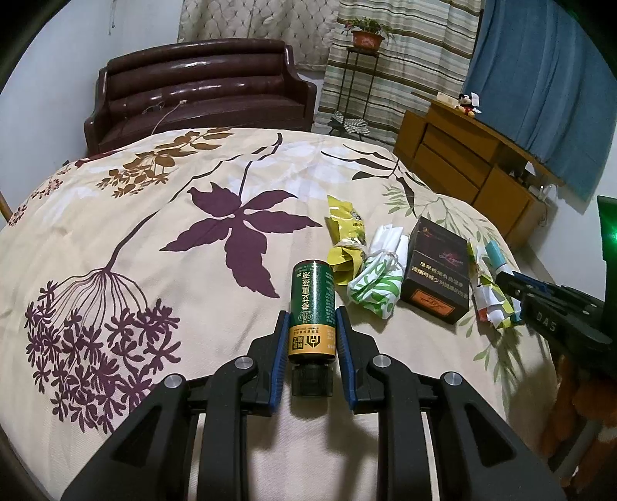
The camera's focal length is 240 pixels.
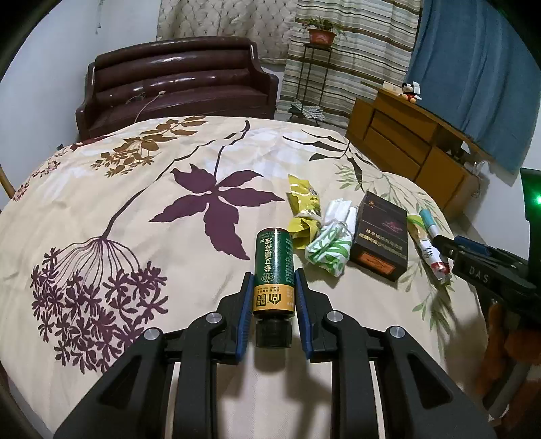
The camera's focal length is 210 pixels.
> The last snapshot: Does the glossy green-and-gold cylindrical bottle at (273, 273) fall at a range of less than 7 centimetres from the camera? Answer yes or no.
No.
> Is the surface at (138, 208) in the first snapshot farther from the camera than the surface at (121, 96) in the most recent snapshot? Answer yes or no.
No.
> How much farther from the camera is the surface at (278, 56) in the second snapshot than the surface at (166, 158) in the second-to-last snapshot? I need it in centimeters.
162.0 centimetres.
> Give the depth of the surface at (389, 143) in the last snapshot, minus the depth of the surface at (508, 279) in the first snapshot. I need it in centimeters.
127.1 centimetres.
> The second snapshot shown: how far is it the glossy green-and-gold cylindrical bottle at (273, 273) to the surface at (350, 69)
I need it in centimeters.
251.8 centimetres.
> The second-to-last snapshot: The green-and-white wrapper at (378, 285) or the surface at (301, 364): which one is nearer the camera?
The surface at (301, 364).
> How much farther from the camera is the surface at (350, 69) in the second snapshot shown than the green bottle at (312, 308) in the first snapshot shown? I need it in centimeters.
158.0 centimetres.
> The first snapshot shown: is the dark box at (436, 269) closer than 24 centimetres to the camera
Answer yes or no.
Yes.
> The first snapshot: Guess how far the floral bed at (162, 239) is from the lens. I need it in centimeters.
16.4 centimetres.
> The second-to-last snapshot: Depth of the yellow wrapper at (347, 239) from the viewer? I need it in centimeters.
17.1 centimetres.
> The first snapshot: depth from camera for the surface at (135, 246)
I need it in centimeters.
15.3 centimetres.
